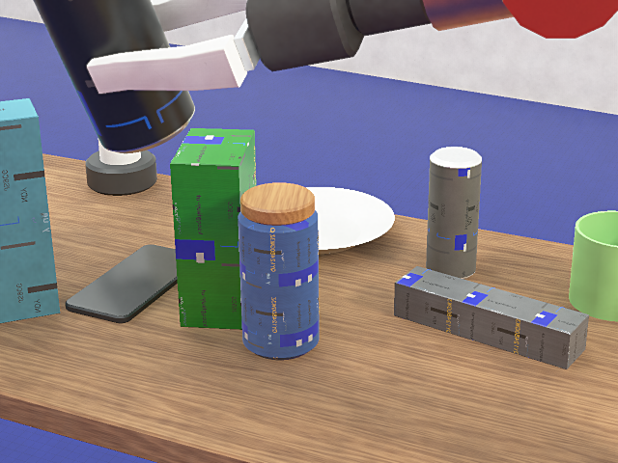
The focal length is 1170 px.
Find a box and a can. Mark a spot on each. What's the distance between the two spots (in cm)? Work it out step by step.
Box: pixel (491, 316), depth ≈ 109.4 cm
Can: pixel (453, 211), depth ≈ 119.4 cm
Offset in the image plane ≈ 10.3 cm
Depth offset = 119.4 - 109.4 = 10.0 cm
Total distance = √(offset in the image plane² + depth offset²) = √(10.3² + 10.0²) = 14.4 cm
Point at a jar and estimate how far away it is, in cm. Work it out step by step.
Pixel: (279, 270)
Opposite edges: (278, 182), (278, 359)
Size in the image = 359 - 182 = 177 px
Real size ≈ 16.3 cm
Depth = focal length × real size / size in the image = 1170 × 16.3 / 177 = 107.7 cm
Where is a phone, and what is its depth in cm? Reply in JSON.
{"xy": [127, 285], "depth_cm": 121.0}
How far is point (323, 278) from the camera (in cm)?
124.0
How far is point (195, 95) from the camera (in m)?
4.78
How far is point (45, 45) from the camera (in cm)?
549.0
